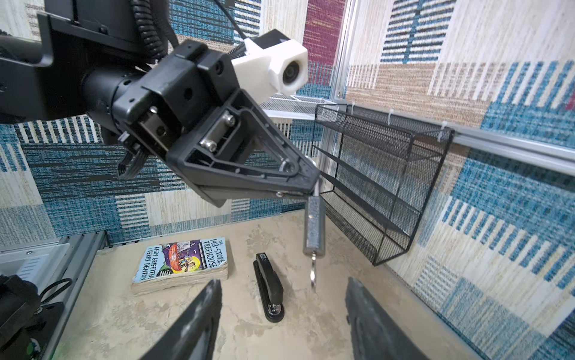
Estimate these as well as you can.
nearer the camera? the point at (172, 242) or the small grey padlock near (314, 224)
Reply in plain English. When the point at (172, 242) and the small grey padlock near (314, 224) are compared by distance to the camera, the closer is the small grey padlock near (314, 224).
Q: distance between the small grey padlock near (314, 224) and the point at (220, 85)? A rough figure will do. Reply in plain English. The Euclidean distance from the small grey padlock near (314, 224) to the point at (220, 85) measures 4 inches.
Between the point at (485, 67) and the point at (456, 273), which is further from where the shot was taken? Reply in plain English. Checking the point at (456, 273) against the point at (485, 67), the farther from the camera turns out to be the point at (456, 273).
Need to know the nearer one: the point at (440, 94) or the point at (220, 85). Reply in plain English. Between the point at (440, 94) and the point at (220, 85), the lens is nearest to the point at (220, 85).
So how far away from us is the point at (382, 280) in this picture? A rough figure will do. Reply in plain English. From the viewpoint of this photo, the point at (382, 280) is 21 inches away.
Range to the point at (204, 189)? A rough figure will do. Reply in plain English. In camera coordinates, the point at (204, 189) has a depth of 5 inches.
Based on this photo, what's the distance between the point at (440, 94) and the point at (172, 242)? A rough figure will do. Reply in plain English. As the crow flies, the point at (440, 94) to the point at (172, 242) is 31 inches.
